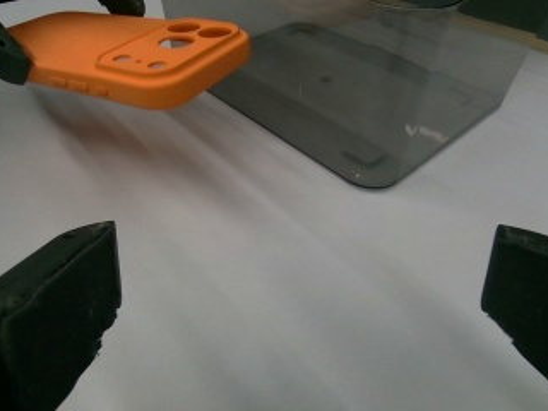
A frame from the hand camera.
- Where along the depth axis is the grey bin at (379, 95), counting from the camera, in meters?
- 0.179 meters.
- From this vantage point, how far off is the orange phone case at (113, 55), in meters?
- 0.162 meters.
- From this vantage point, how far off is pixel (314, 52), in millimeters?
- 193 millimeters.
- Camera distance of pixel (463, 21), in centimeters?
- 16.1 centimeters.
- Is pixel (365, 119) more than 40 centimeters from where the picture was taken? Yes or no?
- No.
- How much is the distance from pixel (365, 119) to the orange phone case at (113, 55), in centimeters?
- 12.3 centimeters.
